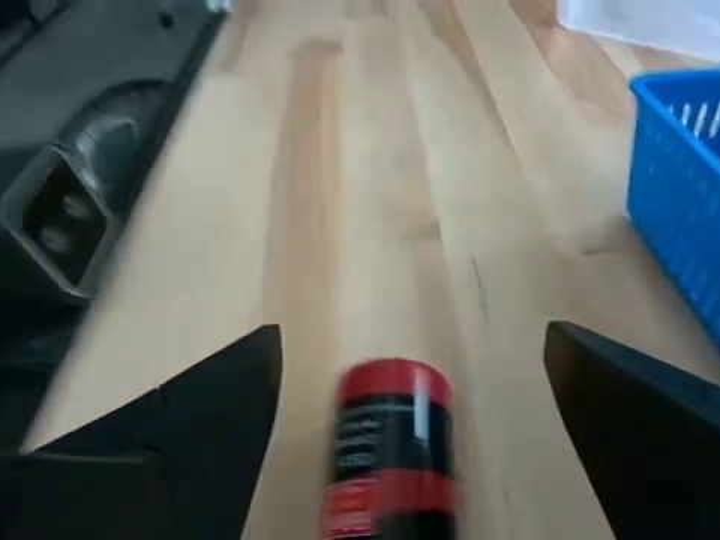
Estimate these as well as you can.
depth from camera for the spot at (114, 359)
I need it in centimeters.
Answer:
17.8cm, roughly.
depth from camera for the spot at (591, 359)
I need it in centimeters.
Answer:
9.2cm, roughly.
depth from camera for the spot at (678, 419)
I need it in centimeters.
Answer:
6.9cm, roughly.
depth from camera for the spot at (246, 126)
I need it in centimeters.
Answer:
28.2cm, roughly.
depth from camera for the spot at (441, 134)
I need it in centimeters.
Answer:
26.4cm, roughly.
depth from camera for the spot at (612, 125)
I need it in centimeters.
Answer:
25.9cm, roughly.
